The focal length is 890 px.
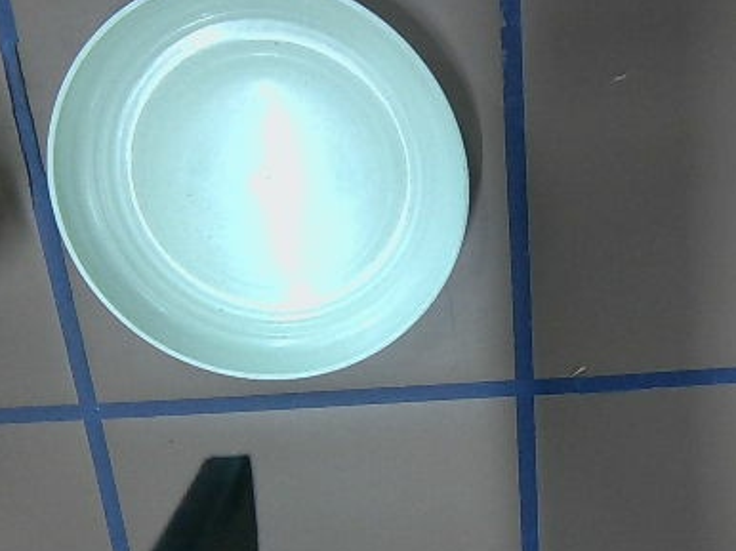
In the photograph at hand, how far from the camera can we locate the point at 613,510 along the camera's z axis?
501 mm

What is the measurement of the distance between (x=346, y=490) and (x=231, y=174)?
193mm

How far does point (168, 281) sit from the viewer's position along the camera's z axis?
462 millimetres

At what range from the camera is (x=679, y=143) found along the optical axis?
42.1 centimetres

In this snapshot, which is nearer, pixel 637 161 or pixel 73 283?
pixel 637 161

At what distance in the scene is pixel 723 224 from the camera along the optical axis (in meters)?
0.434

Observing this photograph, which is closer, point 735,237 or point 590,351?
point 735,237

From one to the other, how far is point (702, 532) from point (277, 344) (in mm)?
267

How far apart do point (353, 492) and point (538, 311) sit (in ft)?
0.496

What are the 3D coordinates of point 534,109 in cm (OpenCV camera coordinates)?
(8.0, -8.0, 42.3)

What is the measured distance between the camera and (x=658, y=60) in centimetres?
40.7

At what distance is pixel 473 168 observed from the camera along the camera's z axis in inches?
17.16

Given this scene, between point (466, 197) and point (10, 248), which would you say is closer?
point (466, 197)

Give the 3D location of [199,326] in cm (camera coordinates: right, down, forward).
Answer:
(-8.5, 2.6, 46.4)

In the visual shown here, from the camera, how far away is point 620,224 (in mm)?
439

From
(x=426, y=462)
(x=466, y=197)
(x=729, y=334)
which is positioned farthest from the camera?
(x=426, y=462)

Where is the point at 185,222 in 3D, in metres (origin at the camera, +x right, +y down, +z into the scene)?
(-0.090, -0.027, 0.453)

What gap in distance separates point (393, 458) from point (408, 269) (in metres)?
0.121

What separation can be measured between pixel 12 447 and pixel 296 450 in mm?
159

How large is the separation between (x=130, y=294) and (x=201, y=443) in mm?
102

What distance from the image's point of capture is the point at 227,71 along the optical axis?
1.391 feet

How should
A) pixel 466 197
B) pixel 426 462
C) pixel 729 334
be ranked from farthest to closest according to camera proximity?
1. pixel 426 462
2. pixel 729 334
3. pixel 466 197

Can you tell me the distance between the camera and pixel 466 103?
0.425m
